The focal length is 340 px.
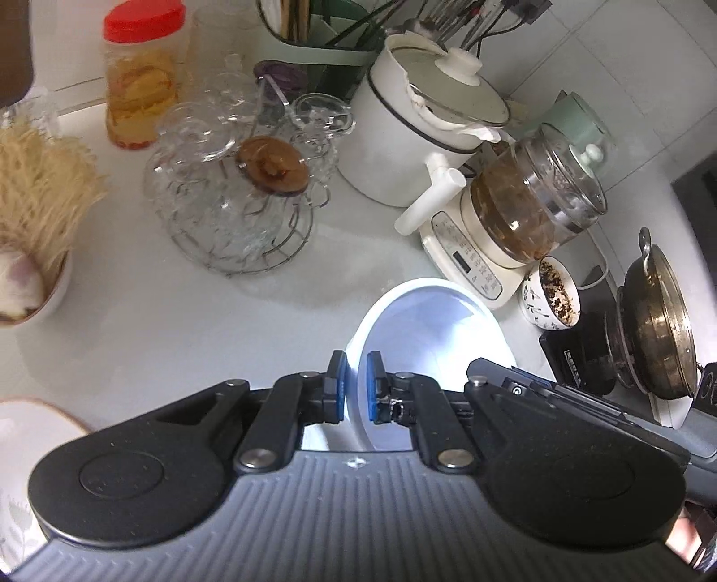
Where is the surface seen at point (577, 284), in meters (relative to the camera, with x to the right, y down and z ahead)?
(0.488, 0.008, 0.634)

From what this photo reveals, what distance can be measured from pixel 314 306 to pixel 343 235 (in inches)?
3.98

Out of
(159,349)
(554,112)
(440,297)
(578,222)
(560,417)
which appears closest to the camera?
(560,417)

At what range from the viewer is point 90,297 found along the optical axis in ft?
0.790

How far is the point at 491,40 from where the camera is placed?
0.558 metres

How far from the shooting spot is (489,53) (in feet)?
1.977

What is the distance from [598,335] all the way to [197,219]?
72.0 cm

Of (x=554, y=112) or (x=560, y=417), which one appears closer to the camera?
(x=560, y=417)

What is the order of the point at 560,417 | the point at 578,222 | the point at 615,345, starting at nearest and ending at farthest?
1. the point at 560,417
2. the point at 578,222
3. the point at 615,345

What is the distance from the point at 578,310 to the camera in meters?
0.470

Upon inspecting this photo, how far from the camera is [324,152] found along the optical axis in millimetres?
318

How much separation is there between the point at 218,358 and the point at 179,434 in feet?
0.783

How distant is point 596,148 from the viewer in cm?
32.5

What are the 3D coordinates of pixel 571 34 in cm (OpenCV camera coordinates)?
(59.6, -68.8, 59.7)

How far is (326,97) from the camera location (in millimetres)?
285

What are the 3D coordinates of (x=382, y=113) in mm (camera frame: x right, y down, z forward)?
(26, -183, 336)

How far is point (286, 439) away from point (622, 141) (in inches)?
39.29

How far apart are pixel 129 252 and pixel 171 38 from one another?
0.223 m

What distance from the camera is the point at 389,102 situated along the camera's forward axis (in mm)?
325

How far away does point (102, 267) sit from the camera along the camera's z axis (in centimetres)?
25.6

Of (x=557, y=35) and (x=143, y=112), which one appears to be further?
(x=557, y=35)

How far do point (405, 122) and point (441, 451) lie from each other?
1.110 ft

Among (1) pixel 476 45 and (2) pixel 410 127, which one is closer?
(2) pixel 410 127
